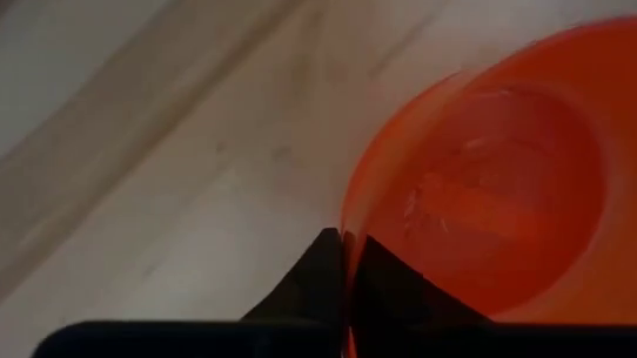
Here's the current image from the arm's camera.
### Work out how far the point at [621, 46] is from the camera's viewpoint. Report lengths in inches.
4.0in

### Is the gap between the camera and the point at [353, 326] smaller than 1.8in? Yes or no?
no

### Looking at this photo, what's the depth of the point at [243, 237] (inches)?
4.9in

